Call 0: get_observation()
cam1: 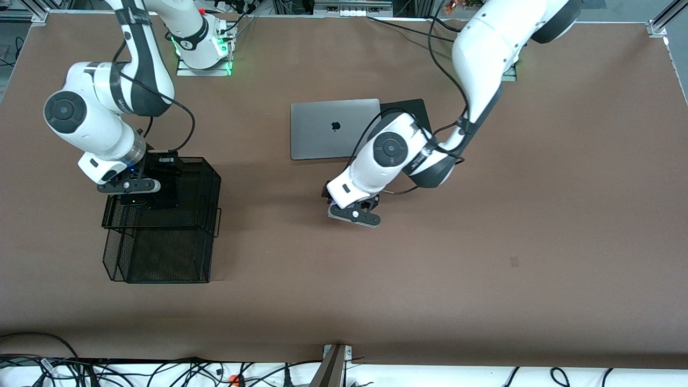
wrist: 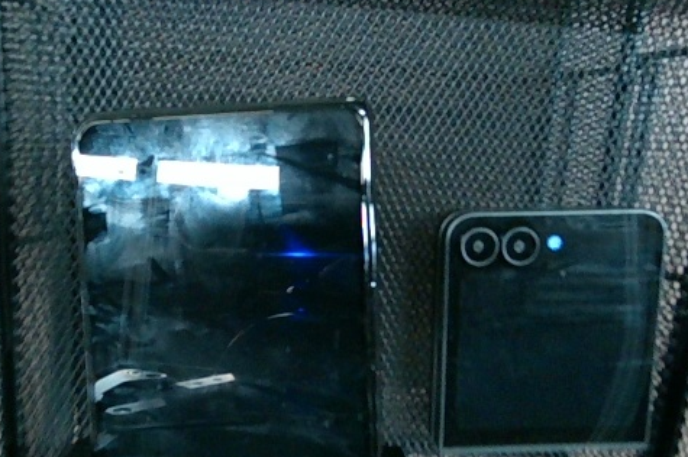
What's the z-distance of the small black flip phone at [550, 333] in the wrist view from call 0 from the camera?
about 18.1 cm
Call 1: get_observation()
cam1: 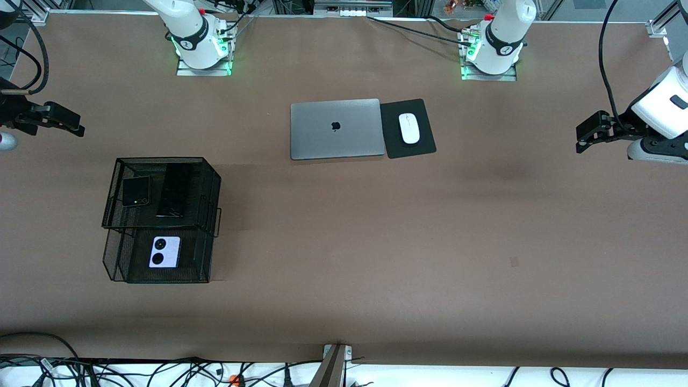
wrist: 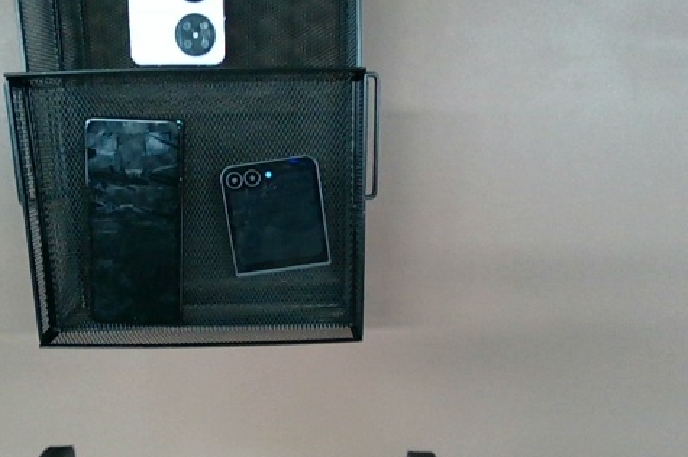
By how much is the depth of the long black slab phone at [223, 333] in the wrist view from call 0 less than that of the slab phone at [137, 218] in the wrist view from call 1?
27.5 cm
